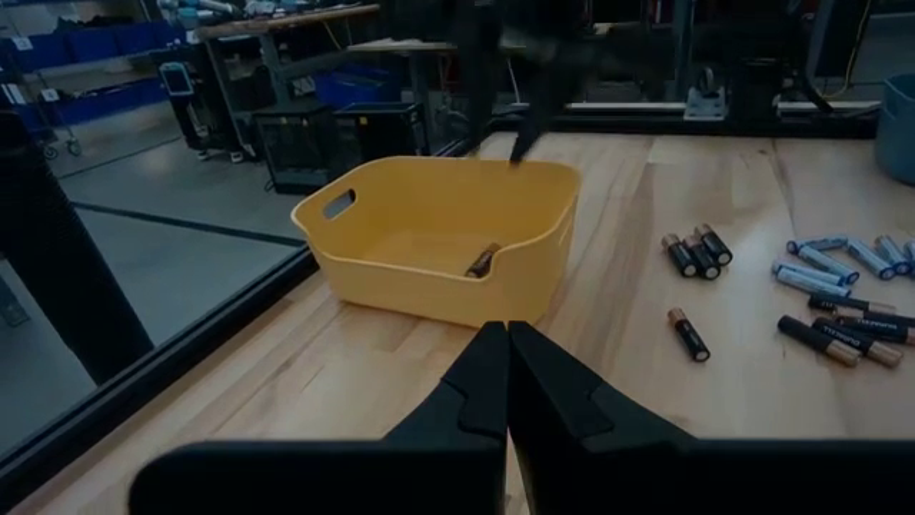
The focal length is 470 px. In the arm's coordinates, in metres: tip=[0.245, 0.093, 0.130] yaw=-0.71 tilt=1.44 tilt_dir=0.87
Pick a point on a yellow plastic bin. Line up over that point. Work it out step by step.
Yellow plastic bin: at (439, 206)
Going straight down, the gripper lands: below the image
Gap right in the image ≈ -0.037 m
Gap up in the image ≈ 0.318 m
Image right, in the arm's axes = (cos(yaw), sin(yaw)) = (cos(-0.71), sin(-0.71)) = (0.758, -0.652)
Image up, in the arm's axes = (-sin(yaw), cos(yaw)) = (0.652, 0.758)
Move = gap right * image right + gap up * image up = -0.037 * (0.758, -0.652) + 0.318 * (0.652, 0.758) = (0.179, 0.265) m
Target = tip + move = (0.245, 0.093) + (0.179, 0.265) = (0.424, 0.358) m
Length of the move = sqrt(0.179^2 + 0.265^2) = 0.320 m
Lined up already (within 0.02 m)? 0.320 >= 0.02, so no
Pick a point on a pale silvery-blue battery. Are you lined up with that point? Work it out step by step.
Pale silvery-blue battery: at (827, 242)
Going straight down, the gripper lands: below the image
Gap right in the image ≈ 0.273 m
Gap up in the image ≈ 0.242 m
Image right, in the arm's axes = (cos(yaw), sin(yaw)) = (cos(-0.71), sin(-0.71)) = (0.758, -0.652)
Image up, in the arm's axes = (-sin(yaw), cos(yaw)) = (0.652, 0.758)
Move = gap right * image right + gap up * image up = 0.273 * (0.758, -0.652) + 0.242 * (0.652, 0.758) = (0.365, 0.005) m
Target = tip + move = (0.245, 0.093) + (0.365, 0.005) = (0.610, 0.098) m
Length of the move = sqrt(0.365^2 + 0.005^2) = 0.365 m
Lined up (within 0.02 m)? 0.365 >= 0.02, so no
